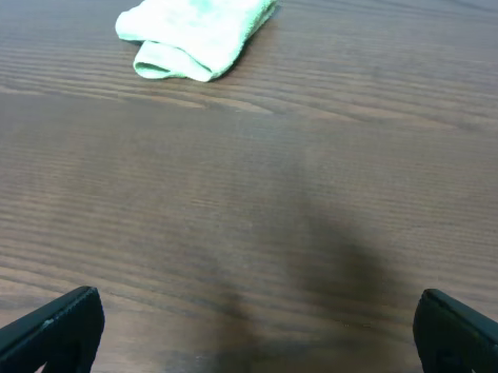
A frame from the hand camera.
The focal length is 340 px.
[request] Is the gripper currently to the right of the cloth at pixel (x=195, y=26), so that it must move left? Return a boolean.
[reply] true
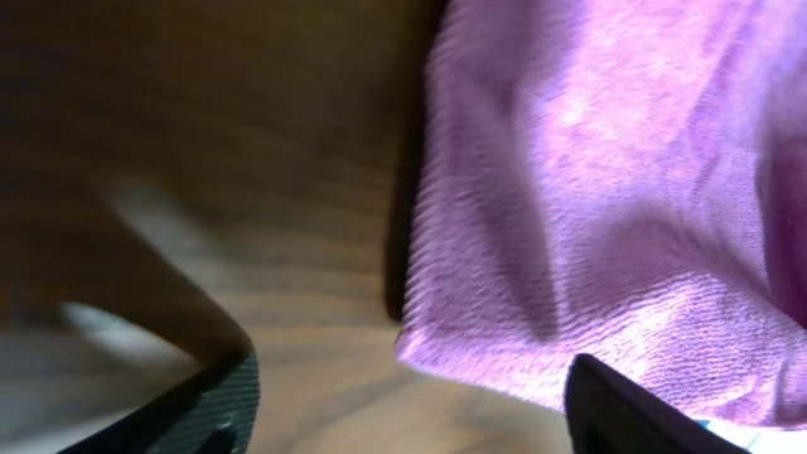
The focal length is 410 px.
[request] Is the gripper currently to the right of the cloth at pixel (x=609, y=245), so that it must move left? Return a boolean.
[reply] false
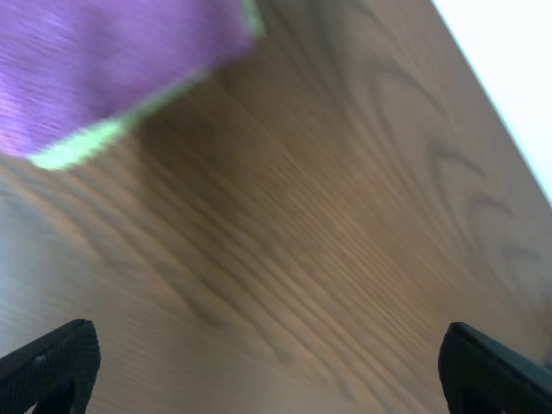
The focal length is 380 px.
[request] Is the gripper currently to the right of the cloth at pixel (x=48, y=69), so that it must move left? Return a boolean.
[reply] true
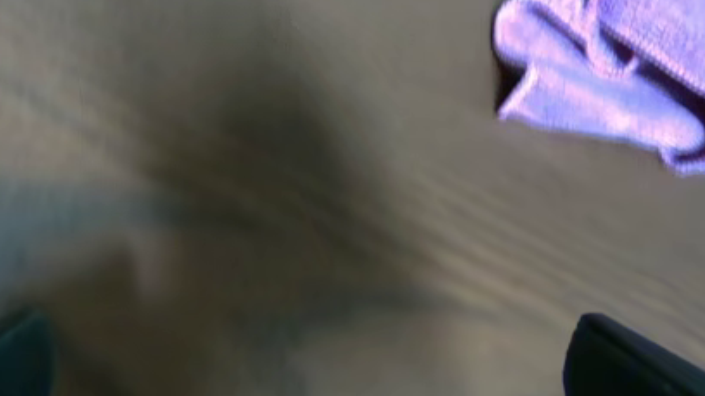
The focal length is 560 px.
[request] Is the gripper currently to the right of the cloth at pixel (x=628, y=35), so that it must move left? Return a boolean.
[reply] false
